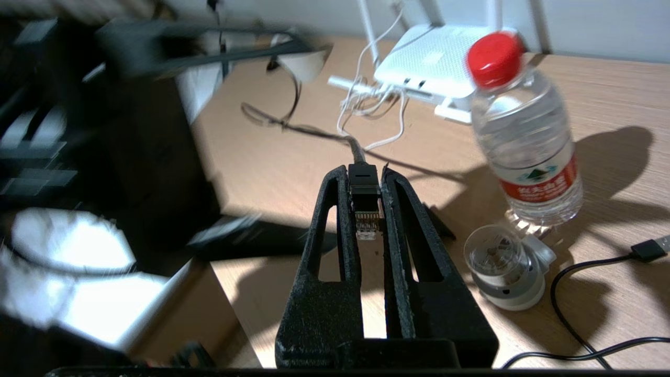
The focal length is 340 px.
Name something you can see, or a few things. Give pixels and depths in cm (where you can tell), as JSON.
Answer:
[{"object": "ethernet cable", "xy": [365, 201]}, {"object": "router", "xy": [434, 65], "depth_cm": 49.8}]

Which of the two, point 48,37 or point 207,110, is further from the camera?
point 207,110

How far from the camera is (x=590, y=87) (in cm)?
37.5

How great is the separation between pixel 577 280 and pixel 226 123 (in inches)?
32.94

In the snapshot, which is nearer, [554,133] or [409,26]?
[554,133]

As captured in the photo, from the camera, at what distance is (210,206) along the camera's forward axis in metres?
0.185

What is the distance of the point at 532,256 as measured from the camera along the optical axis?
290 millimetres

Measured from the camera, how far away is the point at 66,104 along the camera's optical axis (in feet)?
0.409

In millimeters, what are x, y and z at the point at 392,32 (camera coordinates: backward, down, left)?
(-635, -297, -111)

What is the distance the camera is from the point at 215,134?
3.023 ft

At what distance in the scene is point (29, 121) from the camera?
138 mm

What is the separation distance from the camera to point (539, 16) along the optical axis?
424mm

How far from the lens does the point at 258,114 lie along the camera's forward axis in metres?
0.824

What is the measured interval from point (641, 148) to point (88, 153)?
0.431 m

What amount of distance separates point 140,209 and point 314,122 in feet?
1.757

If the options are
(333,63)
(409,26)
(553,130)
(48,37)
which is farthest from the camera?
(333,63)

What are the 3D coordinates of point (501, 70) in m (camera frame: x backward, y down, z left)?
(-0.211, -0.075, -0.105)

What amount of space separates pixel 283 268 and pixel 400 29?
0.468 m
